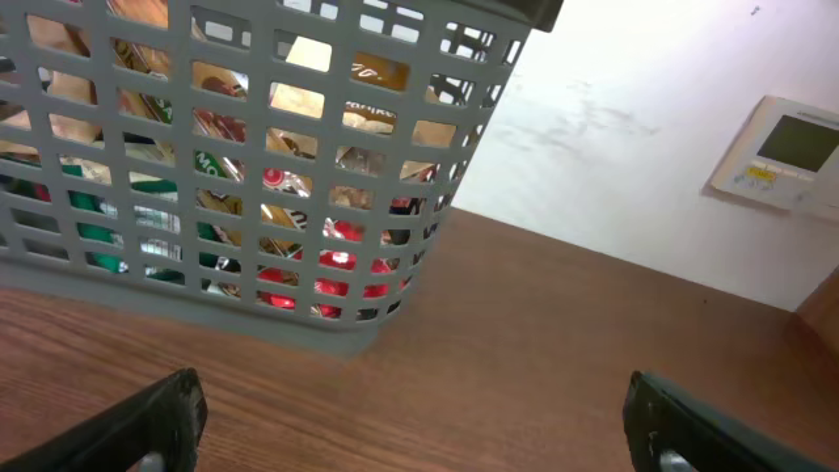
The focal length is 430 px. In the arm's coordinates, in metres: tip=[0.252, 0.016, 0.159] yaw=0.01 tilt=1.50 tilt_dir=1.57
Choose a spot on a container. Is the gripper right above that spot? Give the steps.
Container: at (264, 197)
Going straight down, the gripper lands: below the image
Offset right in the image ≈ -0.077 m
Offset up in the image ≈ 0.151 m
Image right, in the arm's axes = (cos(yaw), sin(yaw)) = (cos(0.01), sin(0.01)) = (1.000, 0.010)
Image up, in the arm's axes = (-sin(yaw), cos(yaw)) = (-0.010, 1.000)
Move = offset right * image right + offset up * image up = -0.077 * (1.000, 0.010) + 0.151 * (-0.010, 1.000) = (-0.079, 0.150) m
Target = tip + move = (0.252, 0.016) + (-0.079, 0.150) = (0.173, 0.166) m
Length of the move = sqrt((-0.079)^2 + 0.150^2) = 0.170 m
Lined up (within 0.02 m)? 0.170 >= 0.02, so no
